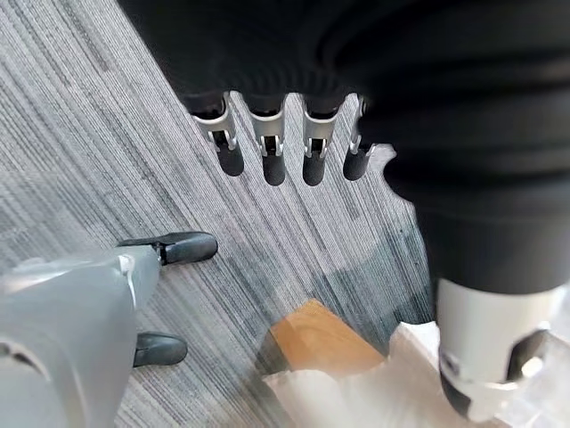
Let me know the depth of point (376,279). Use cm. Roughly is fine. 72 cm.
Which is closest to the camera between point (435,270) and point (4,114)? Point (435,270).
Measure how far point (295,331) and point (408,159) are from each other. Use cm. Roughly is fine. 57 cm.
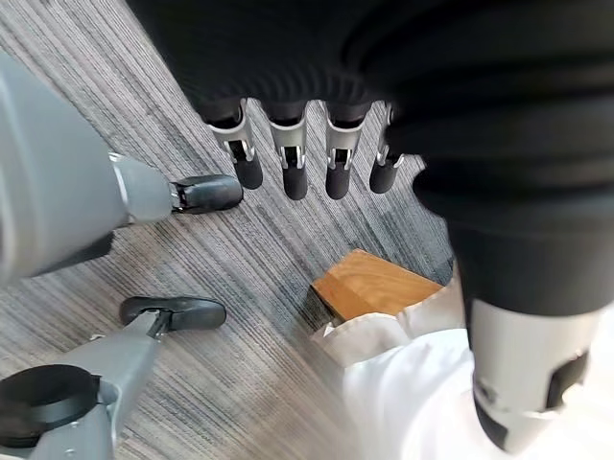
Let me know the depth of point (150,226). Use cm. Roughly is fine. 51 cm.
Which is closest to the camera between point (508,349) and point (6,152)? Point (508,349).
Measure how far point (50,425) and point (96,186) are from each other. Use cm. Roughly is fine. 18 cm.
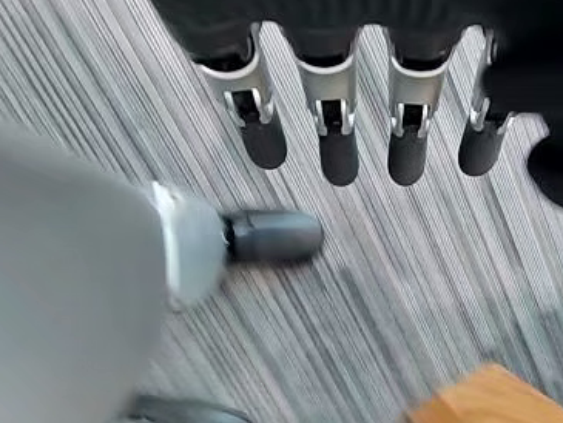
Let me know the depth of point (301,122). Use cm. Roughly is fine. 52 cm.
Which is closest to the camera between point (213,138) and point (375,2)? Point (375,2).
Measure how far point (5,388) and point (213,138) are from each other. Use cm. Roughly is fine. 39 cm.
